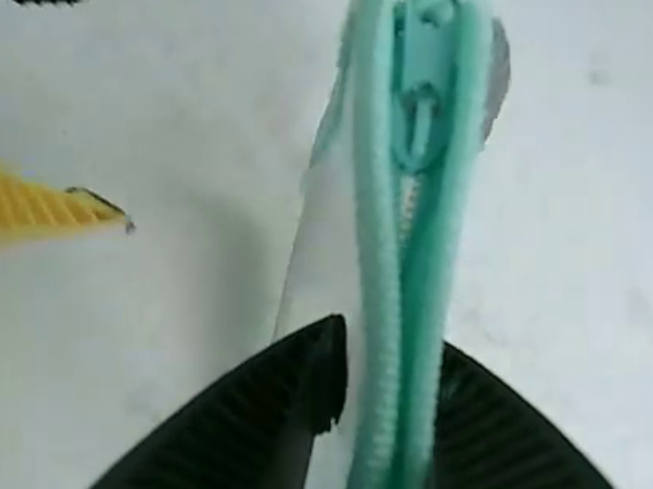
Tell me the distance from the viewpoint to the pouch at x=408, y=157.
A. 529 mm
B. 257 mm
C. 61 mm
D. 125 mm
D. 125 mm
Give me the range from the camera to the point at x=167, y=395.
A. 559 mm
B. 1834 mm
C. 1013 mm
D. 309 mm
D. 309 mm
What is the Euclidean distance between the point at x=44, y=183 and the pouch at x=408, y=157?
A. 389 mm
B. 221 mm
B. 221 mm
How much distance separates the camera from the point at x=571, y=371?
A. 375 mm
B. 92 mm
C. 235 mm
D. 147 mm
A. 375 mm
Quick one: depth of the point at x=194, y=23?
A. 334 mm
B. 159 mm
A. 334 mm
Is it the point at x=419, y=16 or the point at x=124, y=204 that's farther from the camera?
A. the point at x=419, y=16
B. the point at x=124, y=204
B. the point at x=124, y=204
